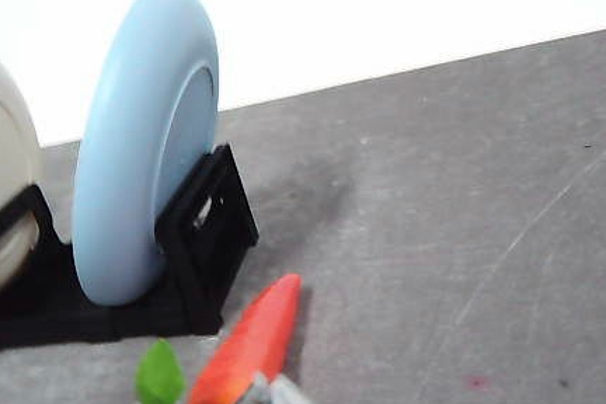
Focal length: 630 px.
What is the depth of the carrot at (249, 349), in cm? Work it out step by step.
Actual size ≈ 3.3 cm
Edge pixels: (228, 334), (280, 372)
Size in the image = √((280 - 228)² + (372 - 334)²) = 64 px
Distance = focal length · actual size / size in the image = 630 · 3.3 / 64 = 32.5 cm
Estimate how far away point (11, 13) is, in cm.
78.9
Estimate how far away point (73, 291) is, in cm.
46.9
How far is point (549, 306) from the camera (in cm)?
33.0
